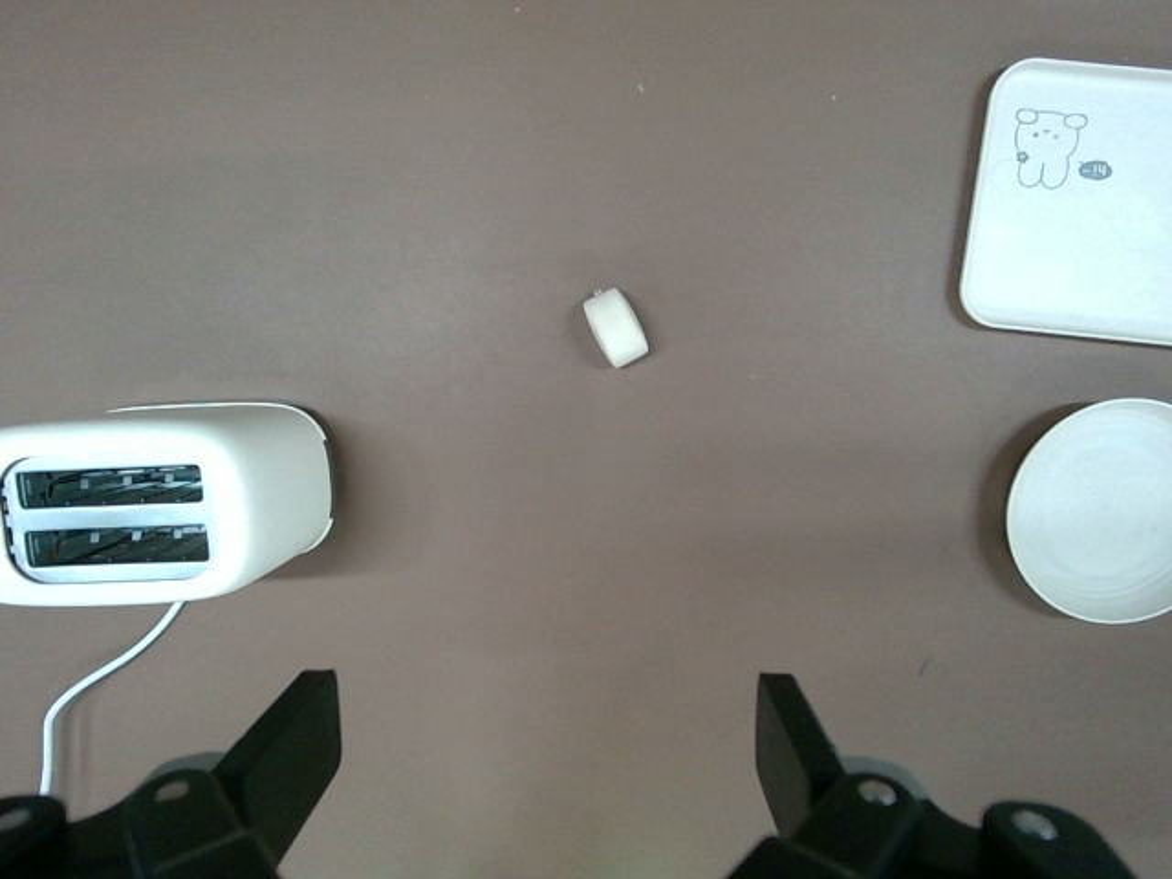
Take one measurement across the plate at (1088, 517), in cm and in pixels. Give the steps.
Real size ≈ 19.0 cm
Edges: (1089, 407), (1089, 619)
Size in the image = 619 − 407 = 212 px
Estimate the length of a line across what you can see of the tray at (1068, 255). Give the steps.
Real size ≈ 22.2 cm
Edges: (1064, 333), (1089, 65)
Size in the image = √((1089 − 1064)² + (333 − 65)²) = 269 px
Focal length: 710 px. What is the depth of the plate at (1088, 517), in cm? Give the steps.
Depth = focal length × real size ÷ size in the image = 710 × 19.0 ÷ 212 = 63.6 cm
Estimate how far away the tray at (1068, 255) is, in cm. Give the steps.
Depth = focal length × real size ÷ size in the image = 710 × 22.2 ÷ 269 = 58.6 cm
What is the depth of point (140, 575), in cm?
49.4
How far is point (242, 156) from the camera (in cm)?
60.7
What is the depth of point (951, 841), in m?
0.101
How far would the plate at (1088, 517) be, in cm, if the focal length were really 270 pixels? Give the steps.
Depth = focal length × real size ÷ size in the image = 270 × 19.0 ÷ 212 = 24.2 cm
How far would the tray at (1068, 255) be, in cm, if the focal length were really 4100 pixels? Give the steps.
Depth = focal length × real size ÷ size in the image = 4100 × 22.2 ÷ 269 = 338.4 cm
